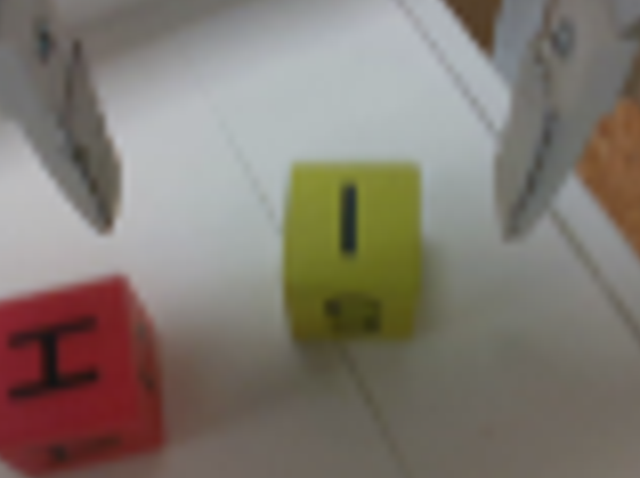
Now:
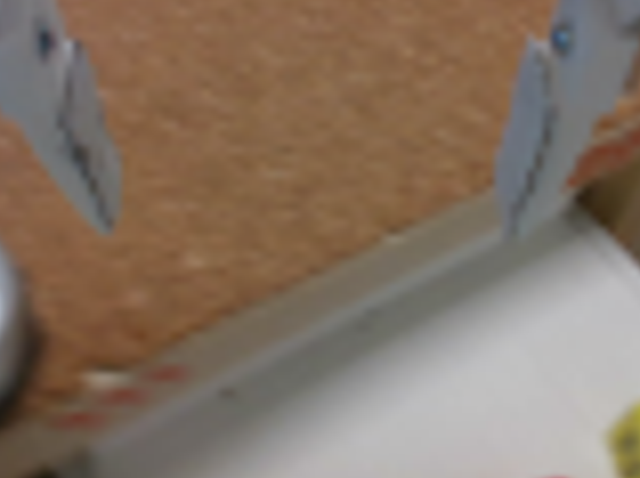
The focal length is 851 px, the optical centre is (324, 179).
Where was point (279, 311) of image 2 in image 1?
out of view
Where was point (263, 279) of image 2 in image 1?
out of view
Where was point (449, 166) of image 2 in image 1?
out of view
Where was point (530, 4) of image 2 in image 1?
out of view
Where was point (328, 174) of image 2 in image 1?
out of view
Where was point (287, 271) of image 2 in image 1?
out of view
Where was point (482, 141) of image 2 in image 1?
out of view
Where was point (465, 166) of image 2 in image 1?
out of view
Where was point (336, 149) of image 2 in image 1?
out of view
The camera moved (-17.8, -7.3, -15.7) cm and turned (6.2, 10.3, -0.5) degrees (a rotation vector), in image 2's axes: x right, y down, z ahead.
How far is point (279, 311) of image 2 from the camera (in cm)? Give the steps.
Match in image 1: out of view, so can't triangulate
Depth by eye ≈ 30.6 cm
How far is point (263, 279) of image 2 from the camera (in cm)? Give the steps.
Match in image 1: out of view, so can't triangulate
Depth by eye ≈ 29.9 cm
